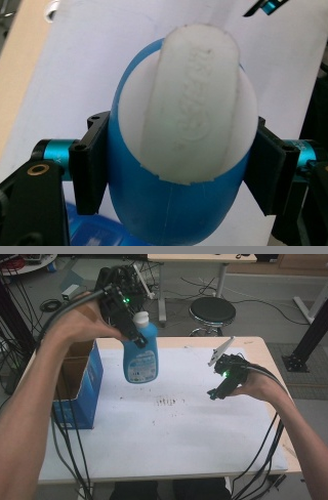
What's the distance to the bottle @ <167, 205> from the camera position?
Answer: 7.9 centimeters.
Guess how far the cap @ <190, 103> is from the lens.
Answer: 6.3 centimeters.
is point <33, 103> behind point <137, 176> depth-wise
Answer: Yes.
